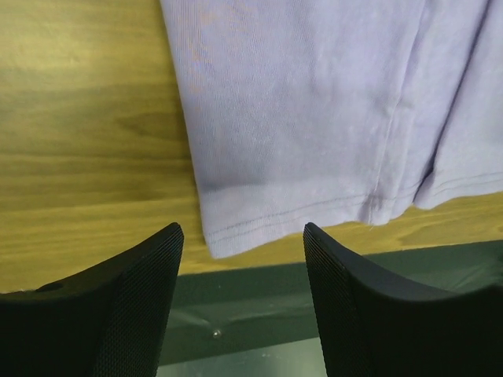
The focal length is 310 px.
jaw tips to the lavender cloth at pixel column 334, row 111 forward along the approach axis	5.1 cm.
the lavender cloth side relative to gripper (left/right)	Right.
